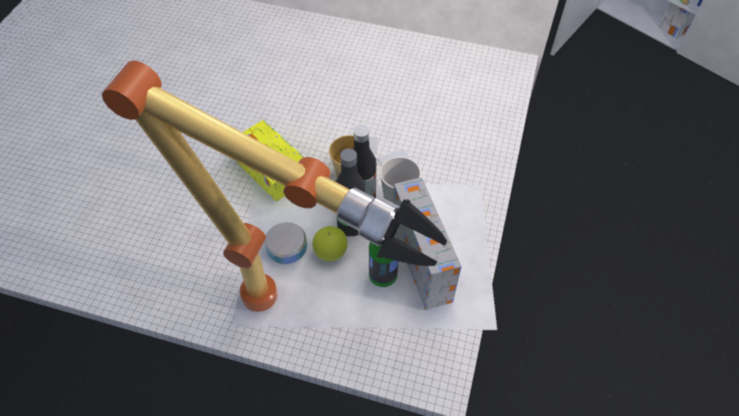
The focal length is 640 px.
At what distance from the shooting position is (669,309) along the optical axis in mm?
2060

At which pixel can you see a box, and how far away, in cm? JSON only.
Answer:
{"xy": [448, 267], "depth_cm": 113.7}

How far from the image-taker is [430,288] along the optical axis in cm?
117.2

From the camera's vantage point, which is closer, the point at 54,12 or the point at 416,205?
the point at 416,205

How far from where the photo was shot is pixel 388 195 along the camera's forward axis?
4.322 feet

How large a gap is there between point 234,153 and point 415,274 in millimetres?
494

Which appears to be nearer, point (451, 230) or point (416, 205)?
point (416, 205)

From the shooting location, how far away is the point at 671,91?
2.63m

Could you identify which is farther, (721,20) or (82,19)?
(721,20)

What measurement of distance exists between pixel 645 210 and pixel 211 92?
157.3 centimetres

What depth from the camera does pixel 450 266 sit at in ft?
3.73

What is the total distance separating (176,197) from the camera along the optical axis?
1.40 meters

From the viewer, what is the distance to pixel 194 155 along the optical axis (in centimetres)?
94.5

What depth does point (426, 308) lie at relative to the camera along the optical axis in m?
1.24

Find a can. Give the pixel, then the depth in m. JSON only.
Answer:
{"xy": [285, 243], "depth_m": 1.292}

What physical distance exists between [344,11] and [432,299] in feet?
2.94

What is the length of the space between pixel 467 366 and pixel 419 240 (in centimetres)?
24.9

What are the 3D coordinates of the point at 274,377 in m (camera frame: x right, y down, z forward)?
(-0.287, 0.512, 1.926)

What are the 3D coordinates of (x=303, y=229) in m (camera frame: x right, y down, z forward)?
(-0.139, 0.046, 1.353)
